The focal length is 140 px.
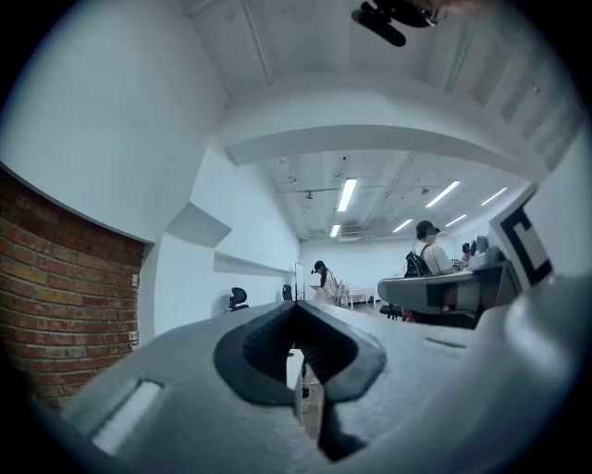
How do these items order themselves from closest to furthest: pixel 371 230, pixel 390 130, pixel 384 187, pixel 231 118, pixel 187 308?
pixel 187 308
pixel 390 130
pixel 231 118
pixel 384 187
pixel 371 230

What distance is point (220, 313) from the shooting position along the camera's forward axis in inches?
45.21

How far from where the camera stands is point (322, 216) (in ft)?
14.867

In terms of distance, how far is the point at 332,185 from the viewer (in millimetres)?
3145

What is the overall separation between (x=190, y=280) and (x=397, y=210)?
5773 millimetres

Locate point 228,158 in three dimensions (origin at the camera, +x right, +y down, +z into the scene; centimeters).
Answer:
(-48.0, -56.2, 89.6)

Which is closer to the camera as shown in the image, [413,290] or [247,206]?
[413,290]

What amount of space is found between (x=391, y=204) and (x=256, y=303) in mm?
4704

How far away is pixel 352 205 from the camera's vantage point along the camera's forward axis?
4092 millimetres

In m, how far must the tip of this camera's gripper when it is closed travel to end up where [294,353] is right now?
1.017

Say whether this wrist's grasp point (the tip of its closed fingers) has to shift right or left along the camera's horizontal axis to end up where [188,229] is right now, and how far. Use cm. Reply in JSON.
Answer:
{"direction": "left", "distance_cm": 59.8}

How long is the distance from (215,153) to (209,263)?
28.77 inches

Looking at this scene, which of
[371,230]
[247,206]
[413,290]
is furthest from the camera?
[371,230]

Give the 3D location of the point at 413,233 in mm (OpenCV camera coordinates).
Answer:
(5558, -86, 5452)

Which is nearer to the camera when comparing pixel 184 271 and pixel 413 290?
pixel 413 290

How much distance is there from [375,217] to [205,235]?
5.420 m

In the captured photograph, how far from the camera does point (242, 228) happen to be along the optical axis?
1.444m

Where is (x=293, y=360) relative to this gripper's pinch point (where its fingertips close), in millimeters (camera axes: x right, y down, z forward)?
(-15, 725, 591)

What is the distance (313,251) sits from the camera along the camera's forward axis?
578.2 centimetres

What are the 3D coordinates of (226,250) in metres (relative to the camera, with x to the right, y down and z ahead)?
(-0.585, 0.127, 1.123)

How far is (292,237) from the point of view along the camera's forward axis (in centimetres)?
445.5

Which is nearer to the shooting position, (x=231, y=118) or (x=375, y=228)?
(x=231, y=118)

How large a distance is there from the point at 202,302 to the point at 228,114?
61.09 inches

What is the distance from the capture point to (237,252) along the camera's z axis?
1.301 metres

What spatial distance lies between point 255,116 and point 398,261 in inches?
266.74

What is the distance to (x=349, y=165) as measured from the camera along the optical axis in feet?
8.393

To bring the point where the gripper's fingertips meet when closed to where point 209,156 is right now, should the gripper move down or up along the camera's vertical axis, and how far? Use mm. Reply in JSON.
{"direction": "up", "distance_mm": 521}
